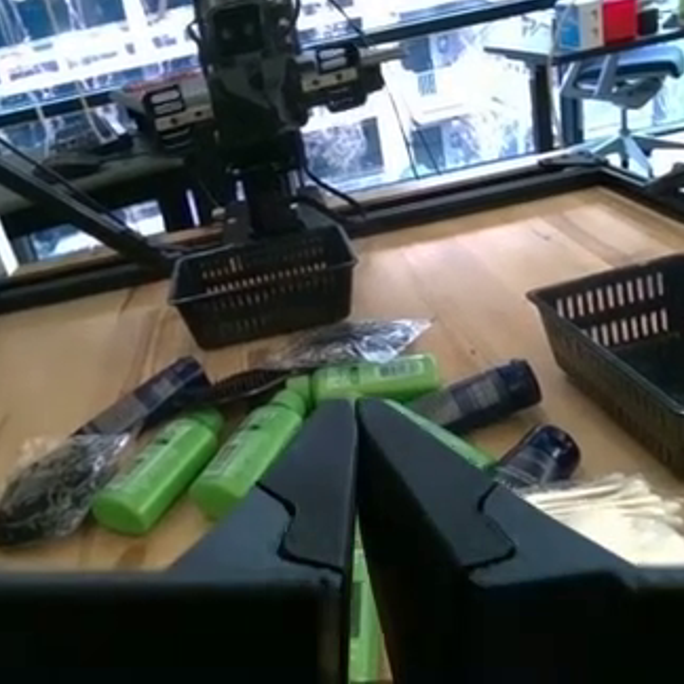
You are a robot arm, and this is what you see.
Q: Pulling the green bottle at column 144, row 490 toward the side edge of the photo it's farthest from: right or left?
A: right
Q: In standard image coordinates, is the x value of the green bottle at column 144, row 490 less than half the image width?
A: yes
